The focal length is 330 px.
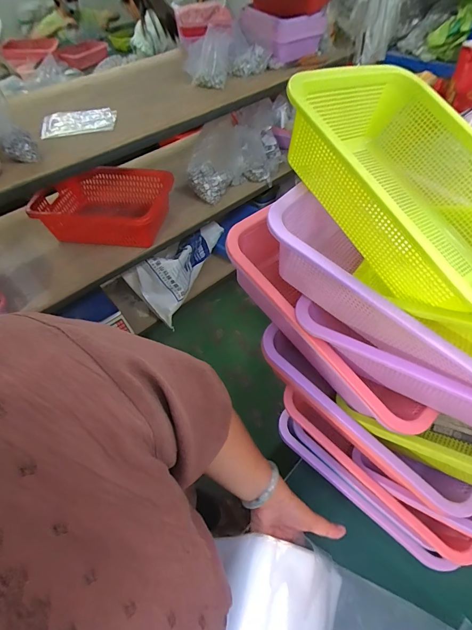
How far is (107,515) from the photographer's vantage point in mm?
173

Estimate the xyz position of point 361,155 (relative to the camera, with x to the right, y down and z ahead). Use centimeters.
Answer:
(15.6, -19.8, 40.5)

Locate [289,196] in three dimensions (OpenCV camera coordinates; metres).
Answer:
(0.053, -0.118, 0.326)

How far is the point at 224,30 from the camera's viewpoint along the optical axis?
110.4 centimetres

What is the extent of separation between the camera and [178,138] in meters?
1.67

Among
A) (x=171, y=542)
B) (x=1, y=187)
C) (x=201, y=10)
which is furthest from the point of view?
(x=201, y=10)

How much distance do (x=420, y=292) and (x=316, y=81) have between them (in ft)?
0.70

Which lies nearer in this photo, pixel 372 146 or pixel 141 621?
pixel 141 621

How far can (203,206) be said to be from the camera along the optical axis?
4.438 ft

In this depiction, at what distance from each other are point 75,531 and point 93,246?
3.972ft

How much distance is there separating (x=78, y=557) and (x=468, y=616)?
602mm

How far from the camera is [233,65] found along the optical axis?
1.22 metres

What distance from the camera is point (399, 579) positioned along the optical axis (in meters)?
0.50

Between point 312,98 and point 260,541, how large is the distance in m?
0.53

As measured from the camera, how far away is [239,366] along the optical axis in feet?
5.01

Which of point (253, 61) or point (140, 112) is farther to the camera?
point (253, 61)

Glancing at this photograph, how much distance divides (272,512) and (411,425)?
234 millimetres

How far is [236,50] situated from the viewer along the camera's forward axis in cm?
118.0

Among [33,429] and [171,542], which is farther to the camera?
[171,542]

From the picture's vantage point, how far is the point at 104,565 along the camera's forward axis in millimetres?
168

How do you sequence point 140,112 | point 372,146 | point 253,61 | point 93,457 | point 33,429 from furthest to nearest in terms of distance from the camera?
point 253,61
point 140,112
point 372,146
point 93,457
point 33,429

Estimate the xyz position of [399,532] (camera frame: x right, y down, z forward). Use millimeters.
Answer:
(234, 311, 467)

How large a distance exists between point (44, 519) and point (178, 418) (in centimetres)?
10.2
